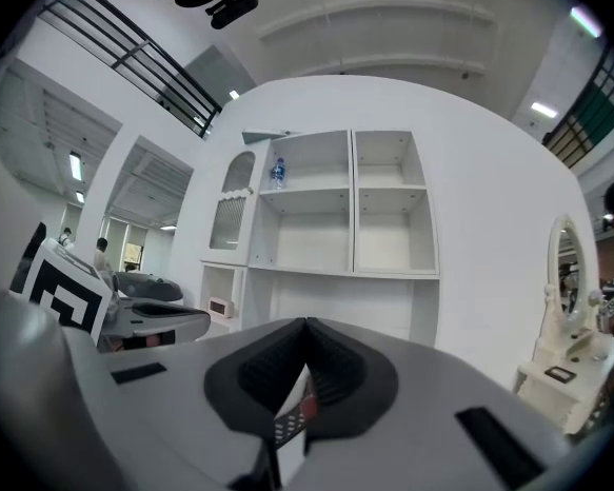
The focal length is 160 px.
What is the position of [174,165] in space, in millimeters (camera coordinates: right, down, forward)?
(-1772, -1053, 1595)

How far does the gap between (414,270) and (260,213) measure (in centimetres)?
63.5

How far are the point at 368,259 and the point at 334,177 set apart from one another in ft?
1.565

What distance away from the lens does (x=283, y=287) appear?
828 mm

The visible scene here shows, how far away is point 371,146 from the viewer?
662 mm

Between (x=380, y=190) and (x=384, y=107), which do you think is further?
(x=384, y=107)

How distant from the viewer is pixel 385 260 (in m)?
0.685

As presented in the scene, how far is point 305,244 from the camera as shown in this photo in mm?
809

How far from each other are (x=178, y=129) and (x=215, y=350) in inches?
100.04

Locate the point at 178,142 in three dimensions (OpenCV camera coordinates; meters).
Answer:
(-1.604, -1.274, 1.422)

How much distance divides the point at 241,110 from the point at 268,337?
2.385 meters

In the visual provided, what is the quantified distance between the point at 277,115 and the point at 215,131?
1138 millimetres

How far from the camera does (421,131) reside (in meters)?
0.710

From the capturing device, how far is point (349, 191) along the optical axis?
0.573m

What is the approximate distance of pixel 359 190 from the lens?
55.1cm

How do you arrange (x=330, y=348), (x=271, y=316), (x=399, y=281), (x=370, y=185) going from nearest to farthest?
1. (x=330, y=348)
2. (x=370, y=185)
3. (x=399, y=281)
4. (x=271, y=316)

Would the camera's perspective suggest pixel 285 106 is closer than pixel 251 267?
No

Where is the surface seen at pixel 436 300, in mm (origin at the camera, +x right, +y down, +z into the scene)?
(417, 181, 412)

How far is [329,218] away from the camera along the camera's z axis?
801 millimetres

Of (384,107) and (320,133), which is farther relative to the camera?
(384,107)

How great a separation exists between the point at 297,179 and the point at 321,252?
1.509 feet

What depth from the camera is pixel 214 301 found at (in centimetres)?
65.9

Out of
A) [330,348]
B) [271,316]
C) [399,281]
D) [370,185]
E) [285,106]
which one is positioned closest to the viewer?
[330,348]
